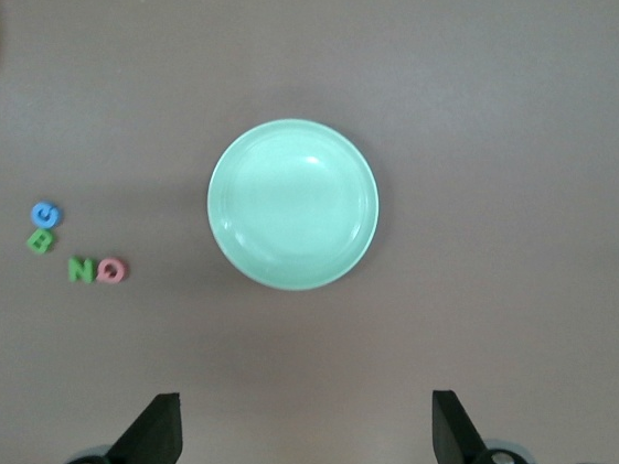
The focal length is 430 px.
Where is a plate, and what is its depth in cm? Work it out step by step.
Position in the image: (294, 195)
Endpoints: (207, 204), (377, 204)
Apparent span = 377 - 207 = 170 px
Actual span: about 19.7 cm
Distance = focal length * actual span / apparent span = 430 * 19.7 / 170 = 49.8 cm
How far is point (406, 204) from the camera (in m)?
0.515
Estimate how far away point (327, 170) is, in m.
0.504
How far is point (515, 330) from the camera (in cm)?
54.8
